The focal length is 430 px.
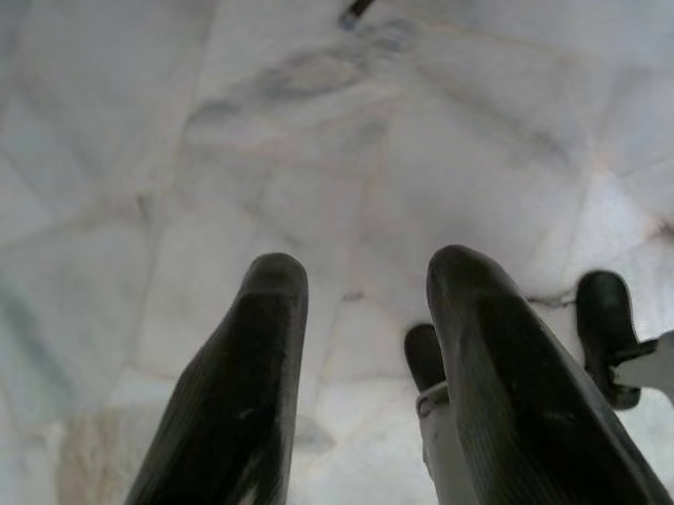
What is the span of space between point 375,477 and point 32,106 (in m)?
0.931

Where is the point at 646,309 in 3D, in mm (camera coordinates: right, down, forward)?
(431, 81, 601)

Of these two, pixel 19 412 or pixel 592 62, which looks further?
pixel 19 412

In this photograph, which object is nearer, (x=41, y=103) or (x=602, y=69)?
(x=602, y=69)

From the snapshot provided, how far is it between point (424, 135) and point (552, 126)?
182mm

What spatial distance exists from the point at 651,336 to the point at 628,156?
257 millimetres

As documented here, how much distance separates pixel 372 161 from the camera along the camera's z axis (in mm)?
644

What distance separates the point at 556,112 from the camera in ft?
2.017

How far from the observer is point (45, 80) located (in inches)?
33.10

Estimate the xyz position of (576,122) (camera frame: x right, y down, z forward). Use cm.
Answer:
(33.9, -18.8, 61.2)

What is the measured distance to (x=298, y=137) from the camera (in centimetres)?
65.8

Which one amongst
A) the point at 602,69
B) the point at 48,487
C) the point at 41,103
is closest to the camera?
the point at 602,69

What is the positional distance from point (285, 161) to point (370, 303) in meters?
0.253

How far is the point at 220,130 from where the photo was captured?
2.233 ft

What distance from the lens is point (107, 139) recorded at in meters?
0.754

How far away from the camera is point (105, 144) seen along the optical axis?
2.471 feet

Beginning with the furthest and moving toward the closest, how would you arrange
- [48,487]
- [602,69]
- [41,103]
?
[41,103] → [48,487] → [602,69]

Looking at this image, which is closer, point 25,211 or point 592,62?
point 592,62

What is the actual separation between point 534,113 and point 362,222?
295 mm

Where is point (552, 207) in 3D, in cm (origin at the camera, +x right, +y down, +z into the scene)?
(30.5, -6.5, 61.5)

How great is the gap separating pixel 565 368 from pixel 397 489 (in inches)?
26.47

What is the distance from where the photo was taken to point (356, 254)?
64.6 cm

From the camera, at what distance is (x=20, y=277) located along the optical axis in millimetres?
746
